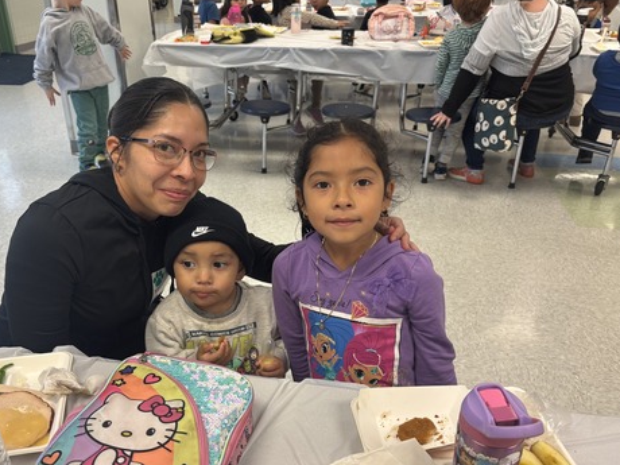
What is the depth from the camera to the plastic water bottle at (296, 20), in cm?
466.0
